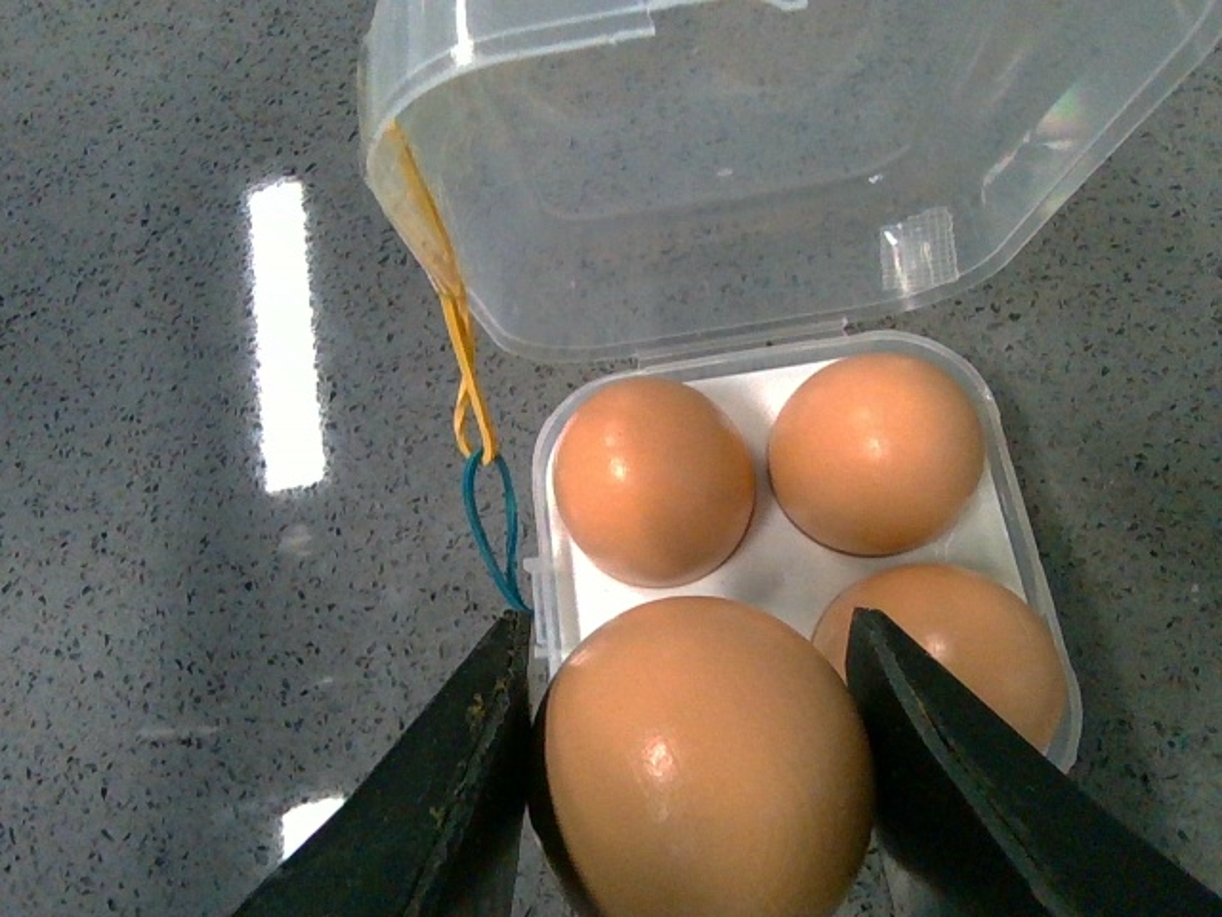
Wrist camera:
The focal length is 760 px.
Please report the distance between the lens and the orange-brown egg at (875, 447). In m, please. Depth: 0.139 m.
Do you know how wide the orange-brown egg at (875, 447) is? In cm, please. I'd put it at 4.0 cm.
